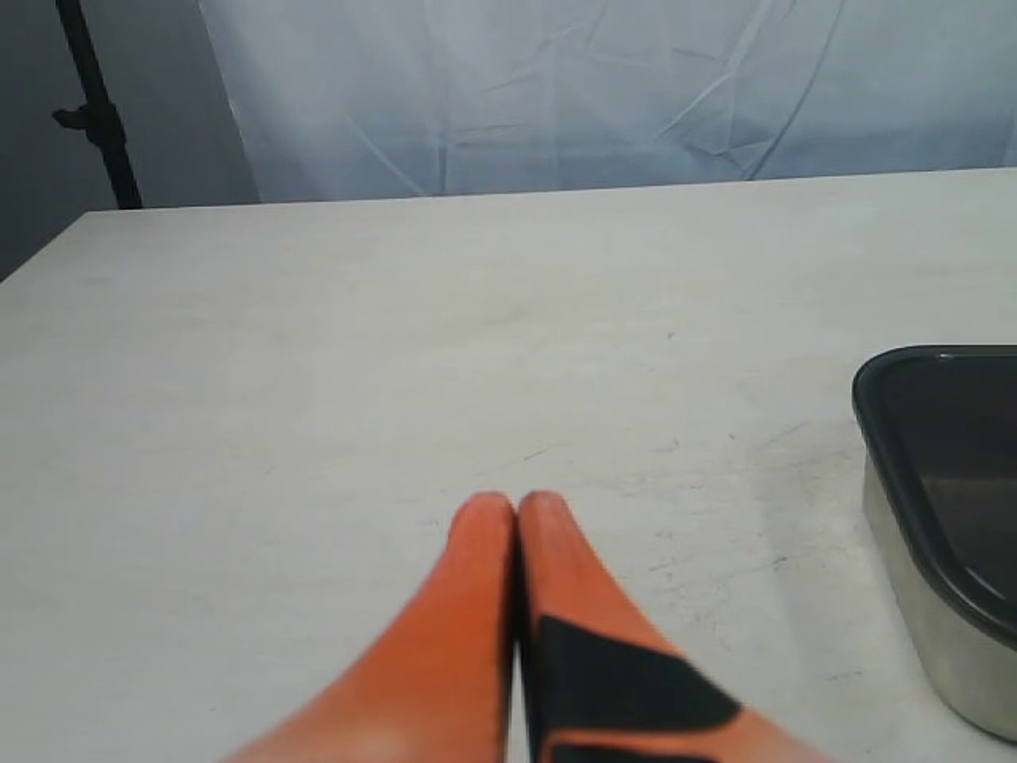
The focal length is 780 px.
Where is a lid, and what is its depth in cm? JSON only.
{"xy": [933, 406], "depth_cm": 30.9}
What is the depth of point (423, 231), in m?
0.627
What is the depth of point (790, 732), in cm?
27.4
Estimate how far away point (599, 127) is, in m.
0.707
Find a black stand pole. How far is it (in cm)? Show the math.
Pixel: (97, 118)
Edge pixels: (56, 118), (108, 100)
Size in the image = √((108 − 56)² + (118 − 100)²) = 55 px
True size ≈ 5.0 cm
Distance = focal length × true size / size in the image = 780 × 5.0 / 55 = 70.9 cm
